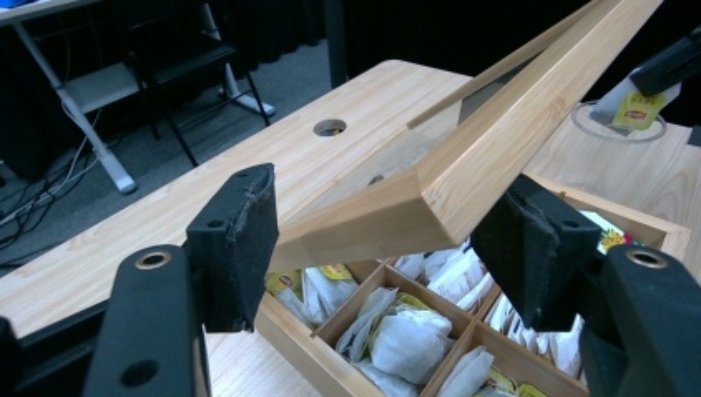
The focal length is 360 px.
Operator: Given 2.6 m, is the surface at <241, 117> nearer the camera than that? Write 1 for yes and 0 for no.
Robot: 1
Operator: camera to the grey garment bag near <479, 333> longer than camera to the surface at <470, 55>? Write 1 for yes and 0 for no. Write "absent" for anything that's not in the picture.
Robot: absent
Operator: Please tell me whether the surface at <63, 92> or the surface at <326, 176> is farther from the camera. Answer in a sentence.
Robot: Of the pair the surface at <63, 92> and the surface at <326, 176>, the one farther out is the surface at <63, 92>.
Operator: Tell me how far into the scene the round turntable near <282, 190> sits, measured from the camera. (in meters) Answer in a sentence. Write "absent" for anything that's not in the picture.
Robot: absent
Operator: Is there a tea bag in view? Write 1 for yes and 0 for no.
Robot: 1
